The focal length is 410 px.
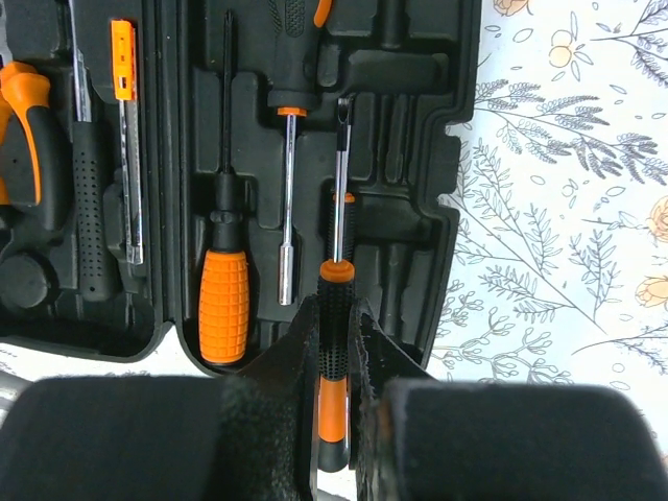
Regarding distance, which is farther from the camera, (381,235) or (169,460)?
(381,235)

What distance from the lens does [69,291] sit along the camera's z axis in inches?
10.23

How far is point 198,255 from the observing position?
0.23 m

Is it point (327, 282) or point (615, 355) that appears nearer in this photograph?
point (327, 282)

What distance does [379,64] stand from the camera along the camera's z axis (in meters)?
0.21

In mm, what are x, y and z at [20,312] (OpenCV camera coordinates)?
(-208, 38, 265)

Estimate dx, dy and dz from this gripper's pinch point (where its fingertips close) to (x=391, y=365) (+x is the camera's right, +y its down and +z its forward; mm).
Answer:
(12, 4, -65)

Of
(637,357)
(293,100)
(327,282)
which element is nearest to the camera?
(327,282)

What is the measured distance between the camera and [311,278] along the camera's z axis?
0.22 metres

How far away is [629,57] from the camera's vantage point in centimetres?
19.9

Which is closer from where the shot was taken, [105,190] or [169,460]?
[169,460]

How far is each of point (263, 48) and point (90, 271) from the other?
16.5cm

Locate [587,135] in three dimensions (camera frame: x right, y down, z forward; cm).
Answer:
(12.9, -6.2, 20.9)

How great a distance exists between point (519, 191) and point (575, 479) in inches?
8.38

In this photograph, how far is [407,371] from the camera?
8.2 centimetres

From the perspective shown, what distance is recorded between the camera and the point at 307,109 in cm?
20.0

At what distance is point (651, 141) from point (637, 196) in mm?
28

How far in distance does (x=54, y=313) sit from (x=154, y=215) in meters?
0.12

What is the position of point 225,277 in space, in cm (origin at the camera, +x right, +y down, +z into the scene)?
(-6.0, 1.2, 22.0)

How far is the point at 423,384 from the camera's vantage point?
0.03m

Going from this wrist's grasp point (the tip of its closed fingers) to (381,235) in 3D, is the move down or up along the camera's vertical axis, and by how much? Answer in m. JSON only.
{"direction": "up", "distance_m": 0.029}

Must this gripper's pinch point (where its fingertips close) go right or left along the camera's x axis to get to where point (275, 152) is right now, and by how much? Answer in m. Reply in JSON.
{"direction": "left", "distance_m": 0.032}

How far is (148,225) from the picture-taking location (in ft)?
0.73

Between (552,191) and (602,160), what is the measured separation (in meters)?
0.03

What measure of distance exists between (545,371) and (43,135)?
31.8cm

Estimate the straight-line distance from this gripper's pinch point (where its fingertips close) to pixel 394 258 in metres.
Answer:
0.07

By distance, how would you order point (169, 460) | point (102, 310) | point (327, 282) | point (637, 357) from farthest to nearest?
1. point (102, 310)
2. point (637, 357)
3. point (327, 282)
4. point (169, 460)
